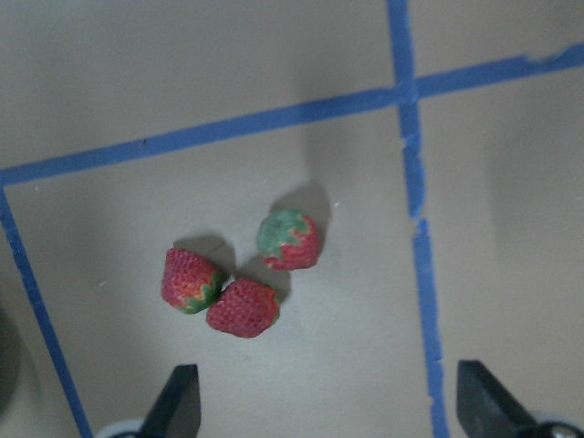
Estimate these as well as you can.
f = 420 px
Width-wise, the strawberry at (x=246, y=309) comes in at 3.2 cm.
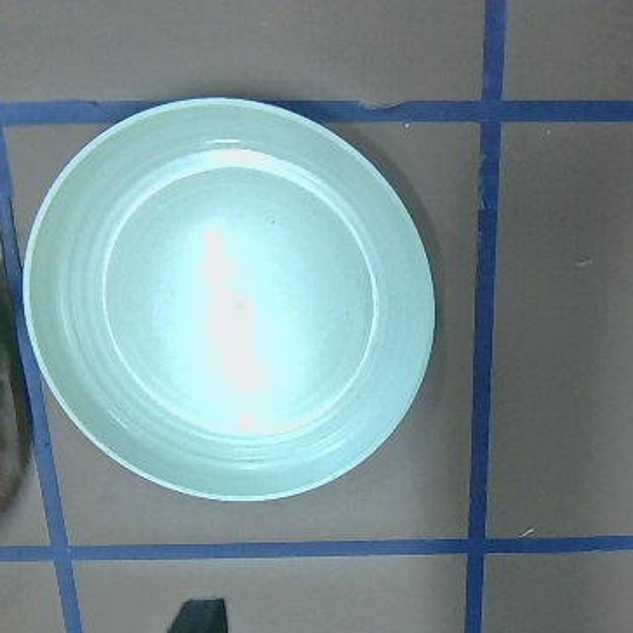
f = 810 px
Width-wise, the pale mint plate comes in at 19.6 cm.
